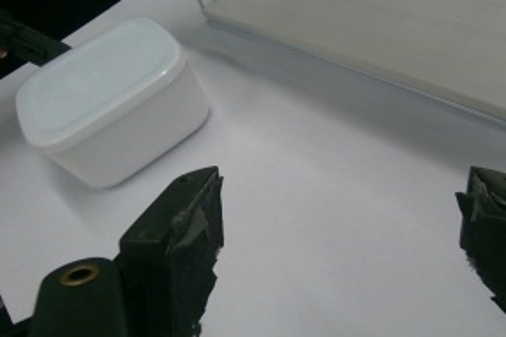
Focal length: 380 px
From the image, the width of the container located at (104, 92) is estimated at 11.8 centimeters.
